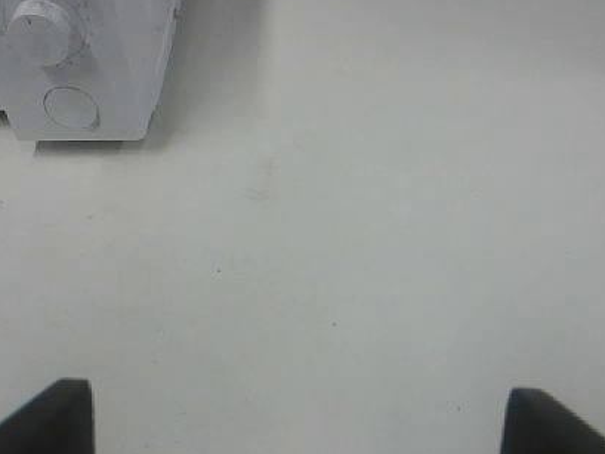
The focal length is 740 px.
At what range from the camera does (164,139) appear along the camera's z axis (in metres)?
0.536

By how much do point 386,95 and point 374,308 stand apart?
0.666 ft

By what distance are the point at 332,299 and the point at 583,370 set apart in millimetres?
141

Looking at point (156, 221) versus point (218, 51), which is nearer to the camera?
point (156, 221)

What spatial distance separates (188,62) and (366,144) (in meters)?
0.171

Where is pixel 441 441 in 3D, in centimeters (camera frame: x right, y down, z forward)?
(6.9, 10.6, 36.5)

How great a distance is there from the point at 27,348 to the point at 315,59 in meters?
0.318

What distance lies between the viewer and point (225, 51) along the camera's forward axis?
1.995 ft

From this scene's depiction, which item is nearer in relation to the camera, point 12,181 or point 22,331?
point 22,331

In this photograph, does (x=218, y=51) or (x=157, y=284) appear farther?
(x=218, y=51)

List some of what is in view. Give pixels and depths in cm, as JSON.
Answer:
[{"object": "round button", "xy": [70, 107], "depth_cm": 49.5}, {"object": "bare table", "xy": [423, 243], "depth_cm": 45.8}]

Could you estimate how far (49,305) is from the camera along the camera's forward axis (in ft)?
1.415

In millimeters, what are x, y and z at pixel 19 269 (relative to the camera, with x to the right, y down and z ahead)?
(-171, 26, 451)

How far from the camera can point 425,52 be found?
0.601 m

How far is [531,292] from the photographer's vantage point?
16.93 inches

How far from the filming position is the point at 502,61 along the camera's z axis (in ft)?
1.936

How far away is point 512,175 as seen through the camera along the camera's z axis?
49.9 centimetres

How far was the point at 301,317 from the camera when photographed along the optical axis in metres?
0.420
